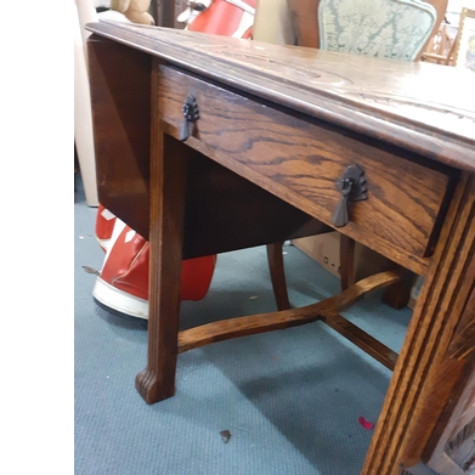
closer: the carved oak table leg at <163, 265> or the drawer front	the drawer front
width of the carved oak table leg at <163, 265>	0.2 ft
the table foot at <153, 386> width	0.3 ft
